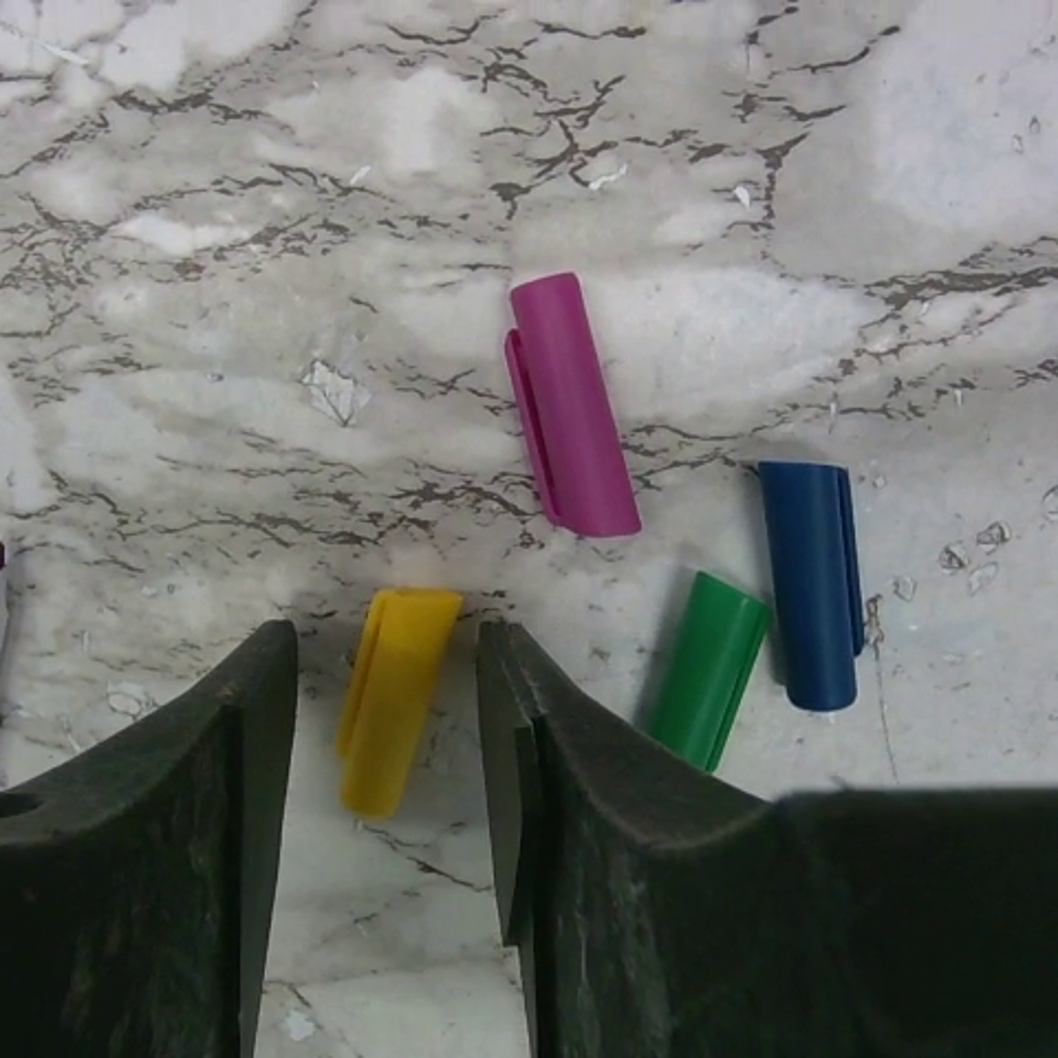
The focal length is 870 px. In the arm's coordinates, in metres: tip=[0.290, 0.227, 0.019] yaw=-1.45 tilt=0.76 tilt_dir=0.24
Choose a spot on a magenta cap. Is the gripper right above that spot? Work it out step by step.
Magenta cap: pixel (567, 419)
Spot straight below the gripper: (387, 639)
Gap right in the picture ≈ 0.029 m
Gap up in the picture ≈ 0.037 m
Picture right, in the arm's axes = (cos(yaw), sin(yaw)) = (cos(-1.45), sin(-1.45)) = (0.121, -0.993)
Picture up, in the arm's axes = (-sin(yaw), cos(yaw)) = (0.993, 0.121)
Move = gap right · picture right + gap up · picture up = 0.029 · (0.121, -0.993) + 0.037 · (0.993, 0.121) = (0.040, -0.024) m
New position = tip + move = (0.290, 0.227) + (0.040, -0.024) = (0.330, 0.203) m
Length of the move = √(0.040² + (-0.024)²) = 0.047 m
Lined up (within 0.02 m)? 0.047 ≥ 0.02, so no
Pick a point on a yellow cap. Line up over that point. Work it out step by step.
Yellow cap: pixel (411, 622)
Spot straight below the gripper: (387, 639)
Gap right in the picture ≈ 0.005 m
Gap up in the picture ≈ 0.004 m
Picture right, in the arm's axes = (cos(yaw), sin(yaw)) = (cos(-1.45), sin(-1.45)) = (0.121, -0.993)
Picture up, in the arm's axes = (-sin(yaw), cos(yaw)) = (0.993, 0.121)
Move = gap right · picture right + gap up · picture up = 0.005 · (0.121, -0.993) + 0.004 · (0.993, 0.121) = (0.005, -0.004) m
New position = tip + move = (0.290, 0.227) + (0.005, -0.004) = (0.295, 0.223) m
Length of the move = √(0.005² + (-0.004)²) = 0.006 m
Lined up before the move (within 0.02 m)? 0.006 < 0.02, so yes
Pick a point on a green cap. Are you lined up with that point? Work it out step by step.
Green cap: pixel (724, 622)
Spot straight below the gripper: (387, 639)
Gap right in the picture ≈ 0.055 m
Gap up in the picture ≈ 0.005 m
Picture right, in the arm's axes = (cos(yaw), sin(yaw)) = (cos(-1.45), sin(-1.45)) = (0.121, -0.993)
Picture up, in the arm's axes = (-sin(yaw), cos(yaw)) = (0.993, 0.121)
Move = gap right · picture right + gap up · picture up = 0.055 · (0.121, -0.993) + 0.005 · (0.993, 0.121) = (0.012, -0.054) m
New position = tip + move = (0.290, 0.227) + (0.012, -0.054) = (0.302, 0.173) m
Length of the move = √(0.012² + (-0.054)²) = 0.055 m
Lined up (within 0.02 m)? 0.055 ≥ 0.02, so no
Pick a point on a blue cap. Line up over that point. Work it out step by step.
Blue cap: pixel (807, 497)
Spot straight below the gripper: (387, 639)
Gap right in the picture ≈ 0.067 m
Gap up in the picture ≈ 0.025 m
Picture right, in the arm's axes = (cos(yaw), sin(yaw)) = (cos(-1.45), sin(-1.45)) = (0.121, -0.993)
Picture up, in the arm's axes = (-sin(yaw), cos(yaw)) = (0.993, 0.121)
Move = gap right · picture right + gap up · picture up = 0.067 · (0.121, -0.993) + 0.025 · (0.993, 0.121) = (0.033, -0.064) m
New position = tip + move = (0.290, 0.227) + (0.033, -0.064) = (0.323, 0.163) m
Length of the move = √(0.033² + (-0.064)²) = 0.072 m
Lined up before the move (within 0.02 m)? 0.072 ≥ 0.02, so no
